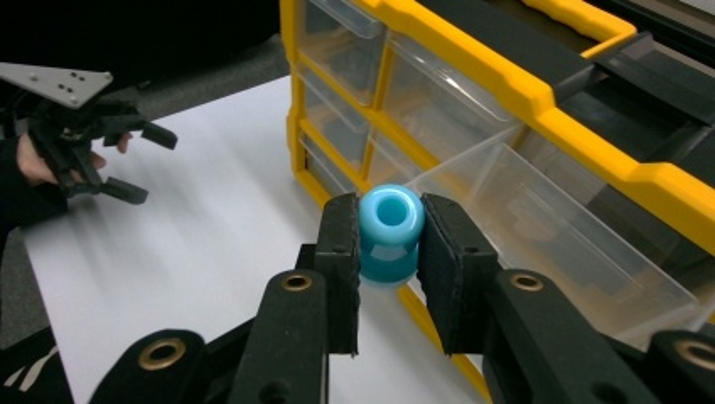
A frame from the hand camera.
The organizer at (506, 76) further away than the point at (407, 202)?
yes
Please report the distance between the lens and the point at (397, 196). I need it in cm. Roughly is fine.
10 cm
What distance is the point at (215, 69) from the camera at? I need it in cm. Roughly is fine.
157 cm
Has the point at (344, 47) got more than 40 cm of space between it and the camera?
no
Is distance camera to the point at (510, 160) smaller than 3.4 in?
no
